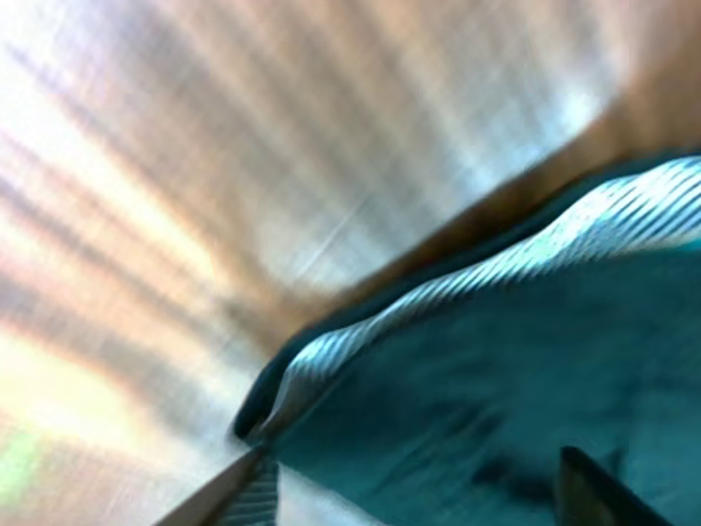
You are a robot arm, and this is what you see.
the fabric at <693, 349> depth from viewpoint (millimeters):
124
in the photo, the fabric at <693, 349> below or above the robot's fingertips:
above
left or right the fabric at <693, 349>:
right
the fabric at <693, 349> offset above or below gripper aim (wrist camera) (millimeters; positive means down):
-4
